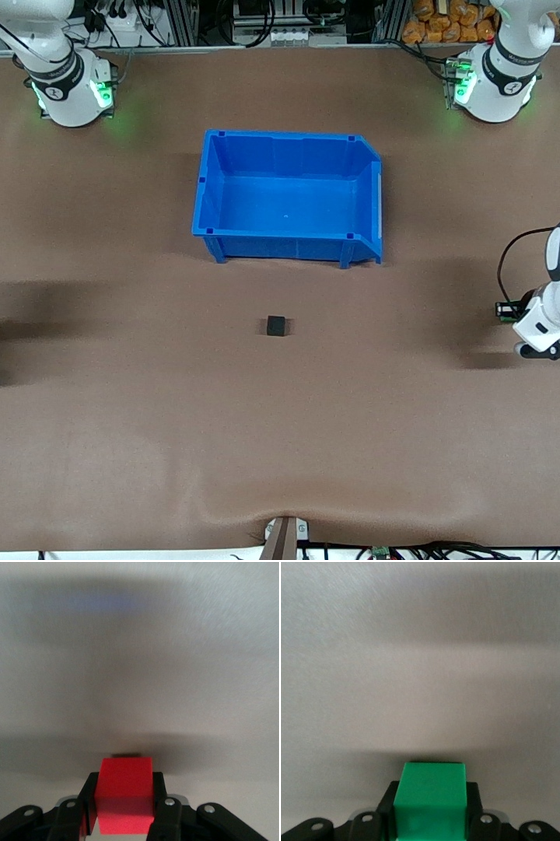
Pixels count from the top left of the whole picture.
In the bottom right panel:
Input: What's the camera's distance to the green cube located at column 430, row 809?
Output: about 13 centimetres
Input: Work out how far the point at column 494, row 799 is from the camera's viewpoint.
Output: about 16 centimetres
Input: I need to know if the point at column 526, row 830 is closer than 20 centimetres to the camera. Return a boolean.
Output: true
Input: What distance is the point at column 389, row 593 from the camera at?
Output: about 13 centimetres
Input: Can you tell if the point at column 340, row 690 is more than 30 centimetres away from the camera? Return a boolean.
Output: false
